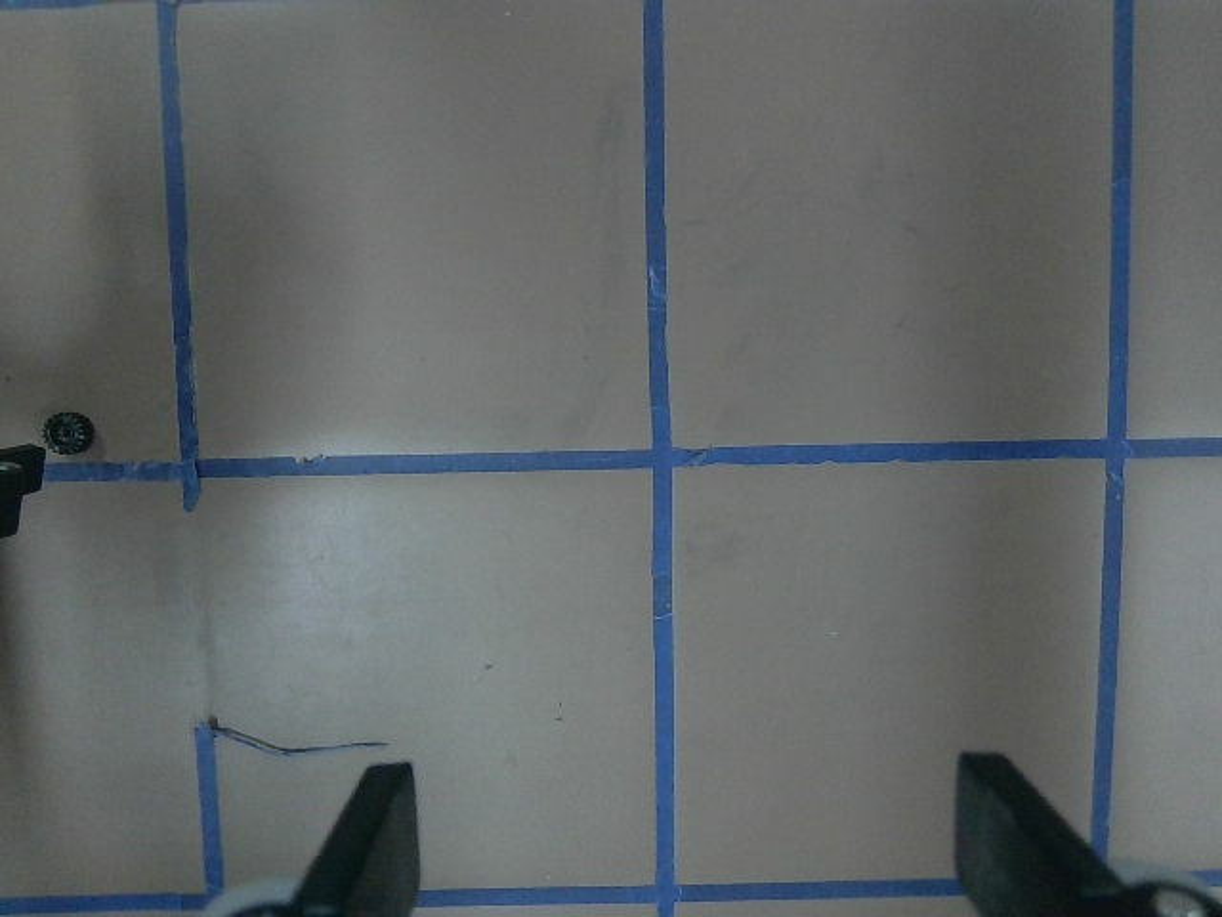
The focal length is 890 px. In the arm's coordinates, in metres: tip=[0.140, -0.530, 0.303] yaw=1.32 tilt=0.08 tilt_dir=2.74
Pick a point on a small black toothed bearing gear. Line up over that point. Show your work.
Small black toothed bearing gear: pixel (65, 430)
Spot straight below the gripper: (636, 555)
Gap right in the picture ≈ -0.294 m
Gap up in the picture ≈ 0.073 m
Picture right, in the arm's axes = (cos(yaw), sin(yaw)) = (cos(1.32), sin(1.32)) = (0.248, 0.969)
Picture up, in the arm's axes = (-sin(yaw), cos(yaw)) = (-0.969, 0.248)
Move = gap right × picture right + gap up × picture up = -0.294 × (0.248, 0.969) + 0.073 × (-0.969, 0.248) = (-0.144, -0.267) m
Goal = tip + move = (0.140, -0.530) + (-0.144, -0.267) = (-0.004, -0.797) m
Distance to move = √((-0.144)² + (-0.267)²) = 0.303 m
Lined up before the move (within 0.02 m)? 0.303 ≥ 0.02, so no
